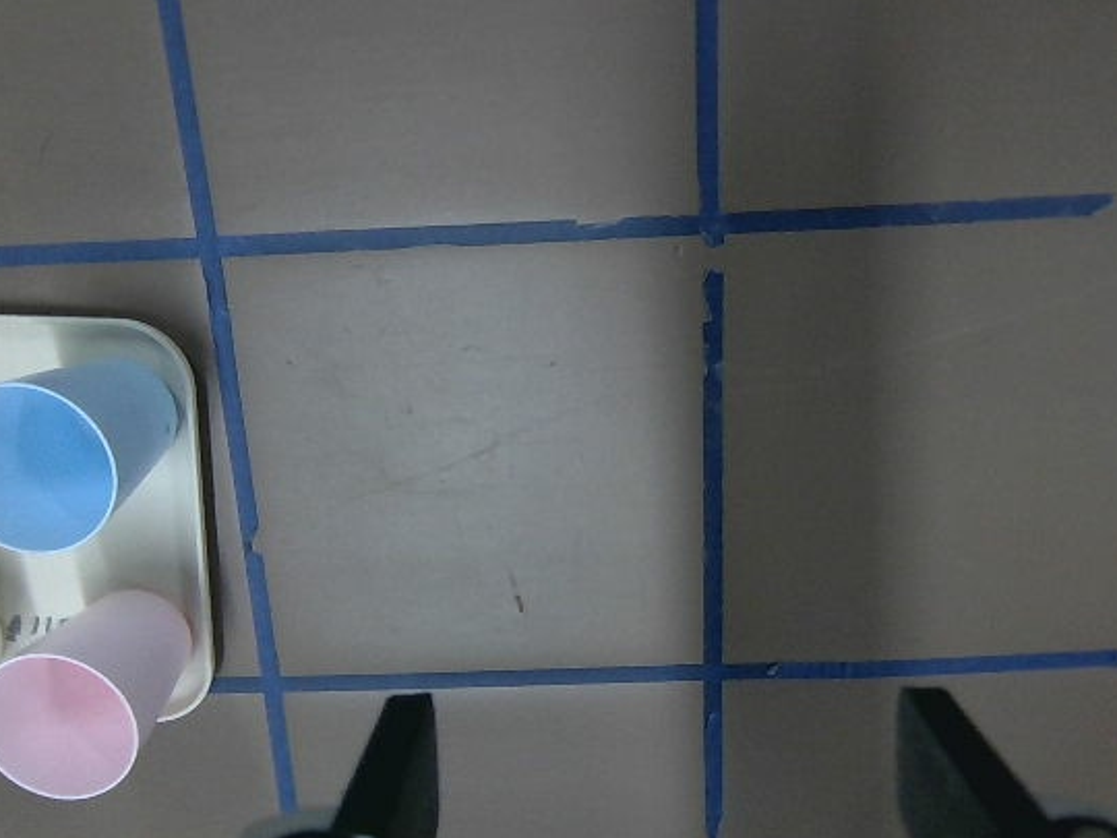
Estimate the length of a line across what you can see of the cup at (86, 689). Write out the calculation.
Actual size ≈ 7.1 cm
Endpoints: (50, 634), (133, 760)
Size in pixels = sqrt((133 - 50)^2 + (760 - 634)^2) = 151 px
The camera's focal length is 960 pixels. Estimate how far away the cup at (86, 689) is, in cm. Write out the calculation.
Distance = focal length * actual size / size in pixels = 960 * 7.1 / 151 = 45.1 cm
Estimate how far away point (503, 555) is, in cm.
50.3
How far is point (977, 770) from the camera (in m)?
0.124
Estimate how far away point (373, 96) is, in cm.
43.8
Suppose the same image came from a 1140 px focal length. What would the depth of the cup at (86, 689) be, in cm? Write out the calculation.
Distance = focal length * actual size / size in pixels = 1140 * 7.1 / 151 = 53.6 cm
